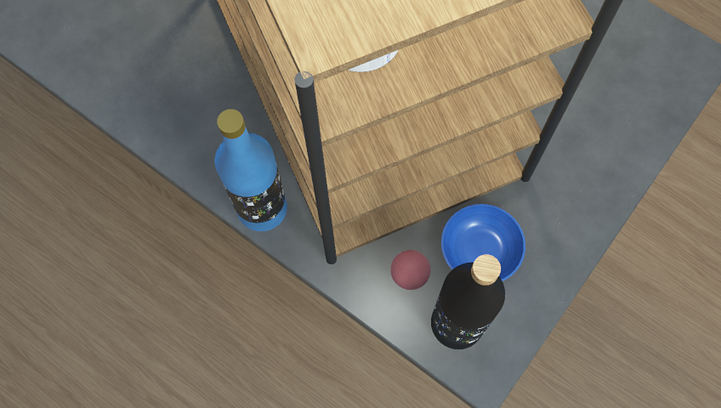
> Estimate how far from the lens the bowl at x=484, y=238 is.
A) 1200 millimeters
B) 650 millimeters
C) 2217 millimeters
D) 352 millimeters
A
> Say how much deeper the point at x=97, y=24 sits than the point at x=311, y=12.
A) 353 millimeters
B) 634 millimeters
B
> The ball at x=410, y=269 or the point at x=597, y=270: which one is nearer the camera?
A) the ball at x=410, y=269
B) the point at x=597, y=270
A
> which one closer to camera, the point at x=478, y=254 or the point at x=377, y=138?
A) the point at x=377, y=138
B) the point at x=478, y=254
A
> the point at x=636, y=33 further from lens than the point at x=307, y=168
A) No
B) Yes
B
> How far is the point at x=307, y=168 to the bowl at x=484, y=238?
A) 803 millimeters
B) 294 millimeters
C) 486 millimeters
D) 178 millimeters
B
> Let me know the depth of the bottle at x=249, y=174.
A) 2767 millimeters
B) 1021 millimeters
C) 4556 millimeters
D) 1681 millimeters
B
